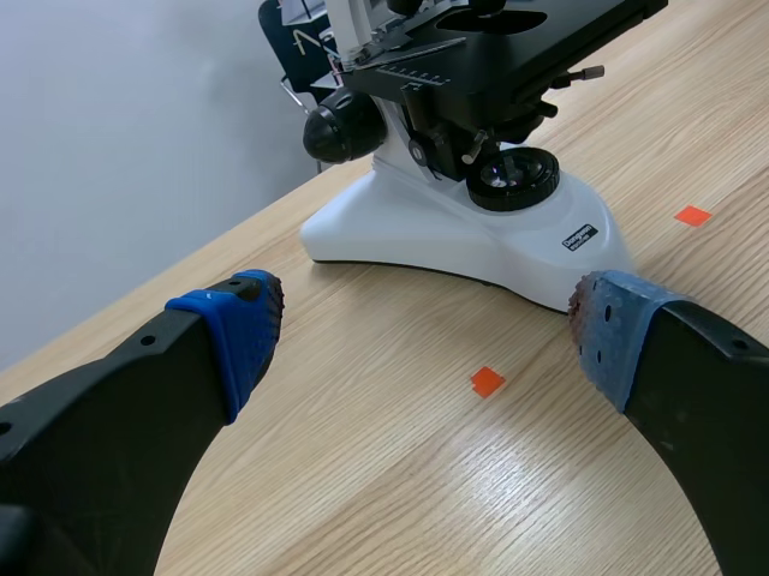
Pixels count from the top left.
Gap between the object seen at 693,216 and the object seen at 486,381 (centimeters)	19.7 cm
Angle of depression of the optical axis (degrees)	41 degrees
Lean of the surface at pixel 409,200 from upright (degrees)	66 degrees
